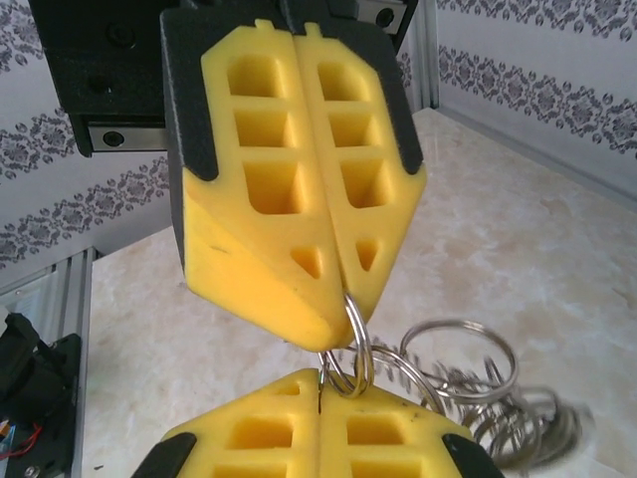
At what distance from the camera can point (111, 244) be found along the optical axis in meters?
0.741

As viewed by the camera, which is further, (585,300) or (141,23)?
(585,300)

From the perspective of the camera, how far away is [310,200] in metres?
0.073

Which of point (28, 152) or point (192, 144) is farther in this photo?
point (28, 152)

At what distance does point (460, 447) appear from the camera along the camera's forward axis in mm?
60

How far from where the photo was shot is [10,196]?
2.053ft

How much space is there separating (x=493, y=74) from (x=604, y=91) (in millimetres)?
193

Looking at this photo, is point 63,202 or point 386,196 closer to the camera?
point 386,196

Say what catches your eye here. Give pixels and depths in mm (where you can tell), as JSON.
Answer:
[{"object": "key", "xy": [320, 378], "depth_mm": 85}, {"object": "keyring", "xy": [453, 371]}]

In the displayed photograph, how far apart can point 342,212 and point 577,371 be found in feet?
1.297

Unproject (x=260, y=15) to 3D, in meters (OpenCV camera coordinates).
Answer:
(-0.013, -0.049, 0.084)

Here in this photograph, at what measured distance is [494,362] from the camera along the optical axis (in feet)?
1.277

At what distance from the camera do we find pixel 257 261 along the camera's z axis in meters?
0.068

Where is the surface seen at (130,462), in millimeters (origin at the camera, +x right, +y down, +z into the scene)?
(-198, 231, 408)

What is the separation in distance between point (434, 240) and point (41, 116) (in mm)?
606

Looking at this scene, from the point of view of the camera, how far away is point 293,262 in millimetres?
69

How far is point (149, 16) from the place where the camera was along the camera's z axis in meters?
0.090

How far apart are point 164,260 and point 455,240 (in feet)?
1.487
